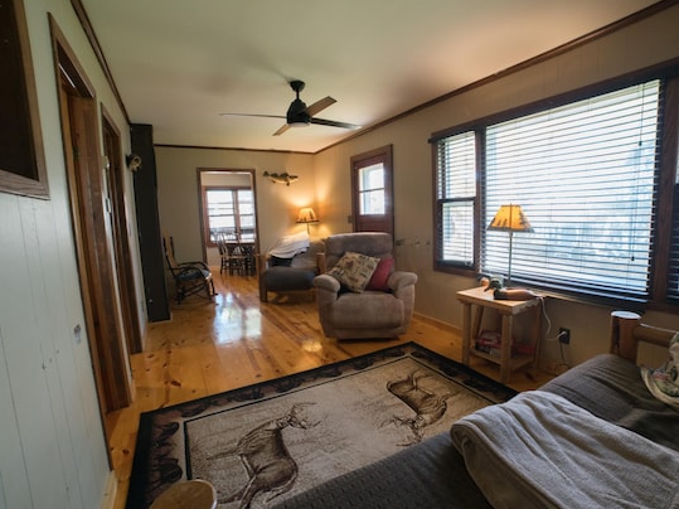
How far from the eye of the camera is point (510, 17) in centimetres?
201

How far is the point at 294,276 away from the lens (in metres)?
4.69

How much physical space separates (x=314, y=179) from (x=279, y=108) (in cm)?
264

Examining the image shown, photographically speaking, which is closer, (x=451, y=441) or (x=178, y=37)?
(x=451, y=441)

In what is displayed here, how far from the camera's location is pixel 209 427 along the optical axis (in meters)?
2.06

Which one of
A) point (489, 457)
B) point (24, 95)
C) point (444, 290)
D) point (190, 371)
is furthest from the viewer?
point (444, 290)

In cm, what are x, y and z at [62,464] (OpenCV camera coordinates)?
(-89, 68, 114)

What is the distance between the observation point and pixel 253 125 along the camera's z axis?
4314 mm

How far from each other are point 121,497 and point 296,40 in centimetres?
273

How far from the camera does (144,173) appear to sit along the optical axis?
4.13 m

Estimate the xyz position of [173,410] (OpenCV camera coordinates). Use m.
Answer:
(-1.08, 1.01, 2.27)

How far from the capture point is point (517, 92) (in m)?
2.71

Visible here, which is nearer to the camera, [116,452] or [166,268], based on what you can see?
[116,452]

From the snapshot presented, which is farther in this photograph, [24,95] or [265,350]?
[265,350]

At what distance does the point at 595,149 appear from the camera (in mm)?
2291

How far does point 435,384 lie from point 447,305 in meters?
1.25

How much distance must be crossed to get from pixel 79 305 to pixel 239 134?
376cm

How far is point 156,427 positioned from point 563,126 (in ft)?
11.2

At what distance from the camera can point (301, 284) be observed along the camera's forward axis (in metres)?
4.70

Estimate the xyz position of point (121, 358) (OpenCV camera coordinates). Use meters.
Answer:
(-1.42, 0.68, 2.30)

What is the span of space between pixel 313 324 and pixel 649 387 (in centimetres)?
299

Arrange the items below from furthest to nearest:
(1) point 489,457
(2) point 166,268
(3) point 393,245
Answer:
(2) point 166,268 → (3) point 393,245 → (1) point 489,457

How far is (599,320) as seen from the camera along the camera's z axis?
2.32 metres
